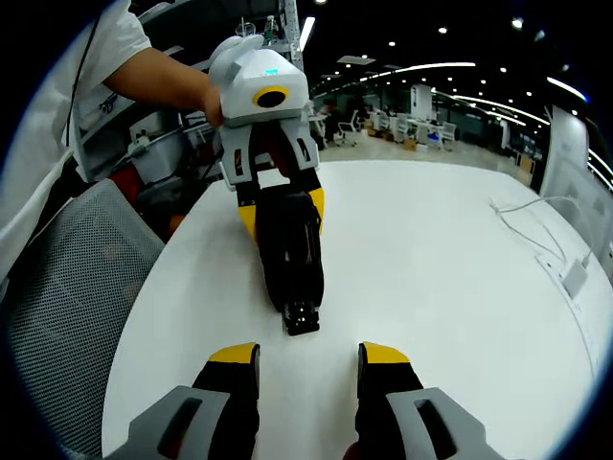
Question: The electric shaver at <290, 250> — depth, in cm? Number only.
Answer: 13.6

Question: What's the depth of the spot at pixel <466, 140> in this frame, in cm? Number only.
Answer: 343.6

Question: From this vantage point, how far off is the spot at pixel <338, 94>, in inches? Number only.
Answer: 159.3

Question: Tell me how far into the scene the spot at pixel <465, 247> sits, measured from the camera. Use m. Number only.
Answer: 0.202

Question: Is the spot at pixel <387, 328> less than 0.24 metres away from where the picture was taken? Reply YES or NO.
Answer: YES.

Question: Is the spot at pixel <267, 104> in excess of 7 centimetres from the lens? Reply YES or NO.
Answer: YES.

